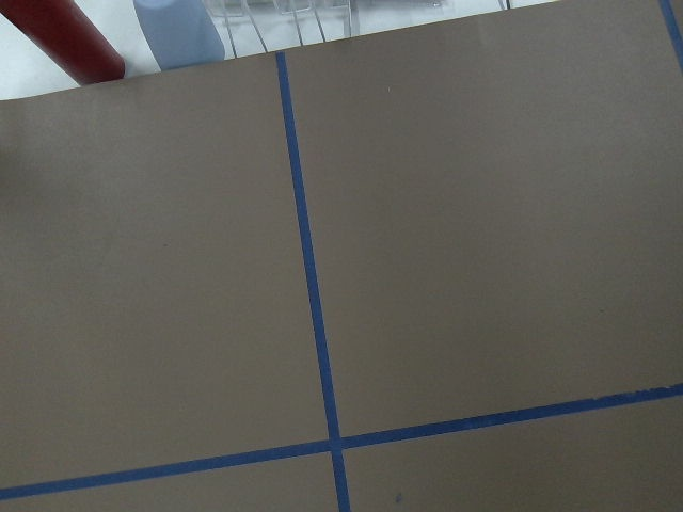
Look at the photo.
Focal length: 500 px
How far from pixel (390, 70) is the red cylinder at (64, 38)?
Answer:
Roughly 13.2 inches
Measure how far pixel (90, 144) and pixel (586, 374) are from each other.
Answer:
Roughly 21.1 inches
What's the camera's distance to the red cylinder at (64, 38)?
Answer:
Roughly 19.8 inches
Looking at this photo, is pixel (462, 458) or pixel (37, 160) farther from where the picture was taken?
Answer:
Pixel (37, 160)
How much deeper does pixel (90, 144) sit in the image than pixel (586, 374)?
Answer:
Roughly 2.7 inches
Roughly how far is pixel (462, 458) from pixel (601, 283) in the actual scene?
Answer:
Roughly 8.1 inches
